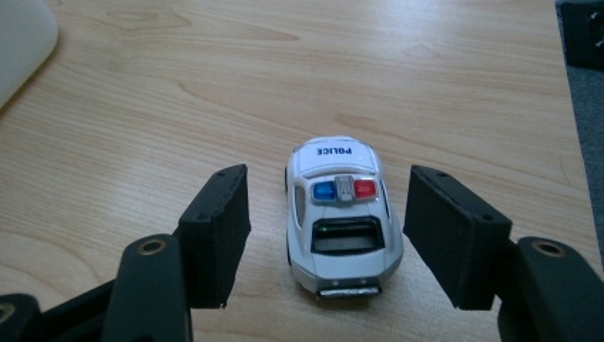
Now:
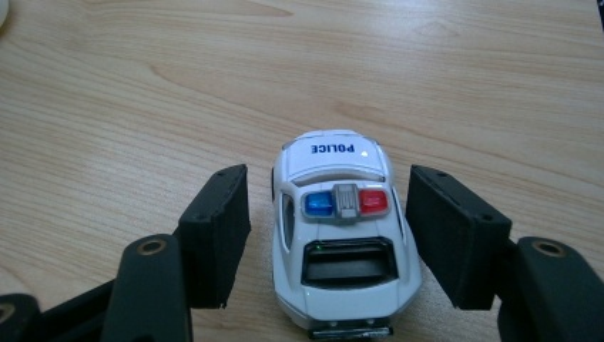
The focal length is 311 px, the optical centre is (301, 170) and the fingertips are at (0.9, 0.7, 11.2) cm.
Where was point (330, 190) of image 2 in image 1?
[332, 180]
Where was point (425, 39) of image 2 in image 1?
[412, 59]
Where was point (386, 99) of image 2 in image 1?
[379, 110]
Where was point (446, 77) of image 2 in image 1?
[429, 92]
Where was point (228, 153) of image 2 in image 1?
[247, 156]
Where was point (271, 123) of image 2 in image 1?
[283, 131]
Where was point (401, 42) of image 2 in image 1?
[391, 62]
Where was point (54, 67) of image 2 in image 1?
[98, 85]
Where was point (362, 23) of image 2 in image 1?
[358, 46]
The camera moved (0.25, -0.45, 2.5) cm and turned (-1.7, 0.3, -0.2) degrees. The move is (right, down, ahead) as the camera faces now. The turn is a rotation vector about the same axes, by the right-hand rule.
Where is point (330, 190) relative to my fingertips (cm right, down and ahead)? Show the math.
Same point in image 1: (332, 180)
Lens distortion: small
Corrected for the turn = (332, 180) rotated by (1.7, -0.3, 0.2) degrees = (330, 171)
Parallax in y = 171 - 190 = -19 px
Pixels from centre = 171 - 170 = 1 px
Depth = (focal length · move down - pixels from centre · move ahead) / parallax = (311 · (-0.45) - 1 · 2.5) / (-19) = (-139.95 - 2.5) / (-19) = -142.45 / (-19) = 7.5 cm
Right of the camera = (x - centre x) · depth / focal length = (330 - 301) · 7.5 / 311 = 0.7 cm
Down from the camera = (y - centre y) · depth / focal length = (190 - 170) · 7.5 / 311 = 0.5 cm
Offset = (right, down, depth) - fingertips = (0.7, 0.5, 7.5) - (0.9, 0.7, 11.2) = (-0.2, -0.2, -3.7) cm
Is that point where the fingertips would close? maybe
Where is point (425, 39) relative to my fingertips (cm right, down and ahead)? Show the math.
Same point in image 1: (412, 59)
Lens distortion: small
Corrected for the turn = (412, 59) rotated by (1.7, -0.3, 0.2) degrees = (412, 49)
Parallax in x = 412 - 425 = -13 px
Pixels from centre = 412 - 301 = 111 px
Depth = (focal length · move right - pixels from centre · move ahead) / parallax = (311 · 0.25 - 111 · 2.5) / (-13) = (77.75 - 277.5) / (-13) = -199.75 / (-13) = 15.4 cm
Right of the camera = (x - centre x) · depth / focal length = (425 - 301) · 15.4 / 311 = 6.1 cm
Down from the camera = (y - centre y) · depth / focal length = (39 - 170) · 15.4 / 311 = -6.5 cm
Offset = (right, down, depth) - fingertips = (6.1, -6.5, 15.4) - (0.9, 0.7, 11.2) = (5.2, -7.2, 4.2) cm
Is that point where the fingertips would close? no
